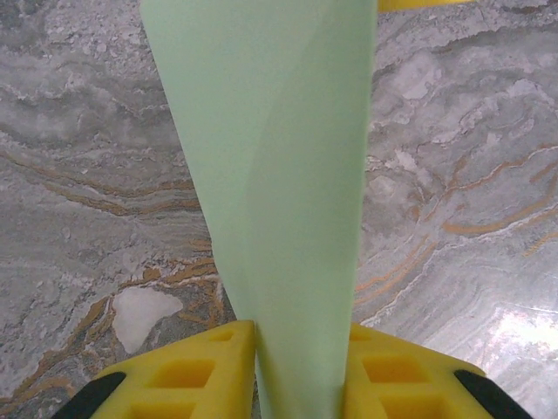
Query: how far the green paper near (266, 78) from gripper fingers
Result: 68 mm from the fingertips.
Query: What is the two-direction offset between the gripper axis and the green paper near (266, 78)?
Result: Move 6 mm left and 65 mm up.
